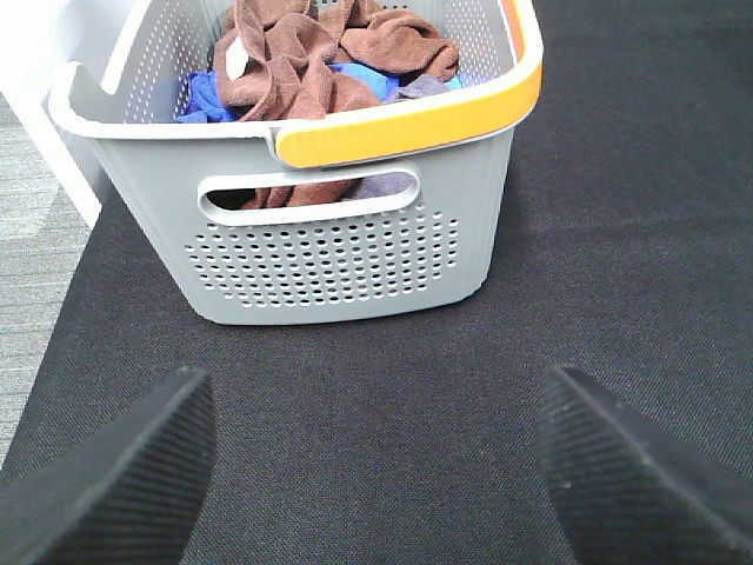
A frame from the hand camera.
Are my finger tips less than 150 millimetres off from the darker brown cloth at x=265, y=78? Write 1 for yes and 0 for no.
0
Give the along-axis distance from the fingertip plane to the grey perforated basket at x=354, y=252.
Approximately 9.2 inches.
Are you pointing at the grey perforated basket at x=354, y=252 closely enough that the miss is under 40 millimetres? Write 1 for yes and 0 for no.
0
